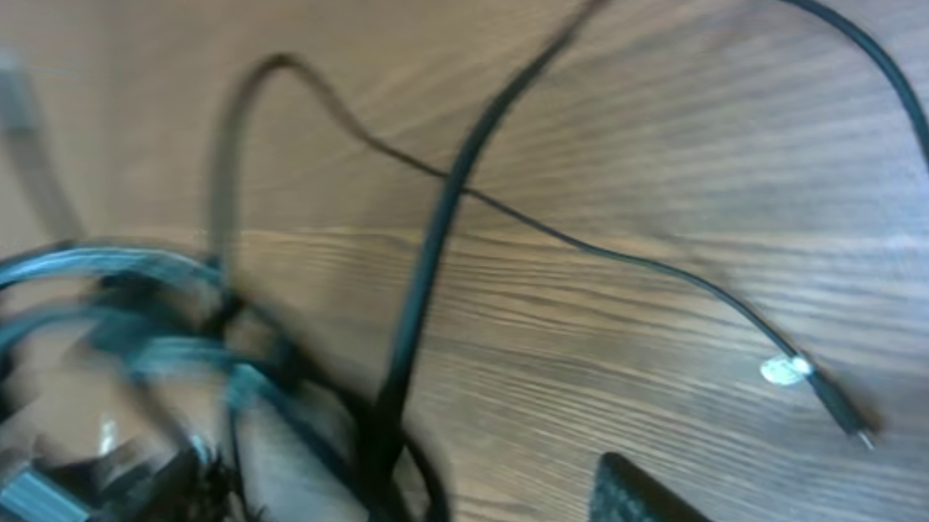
Operator: Quick one: depth of the black plug located at (840, 406)? (in centimetres)
Robot: Looks like 23.3 cm.
Operator: Please report the left/right offset of the black plug located at (840, 406) from the gripper. (in centimetres)
Robot: About 17.1 cm to the right.
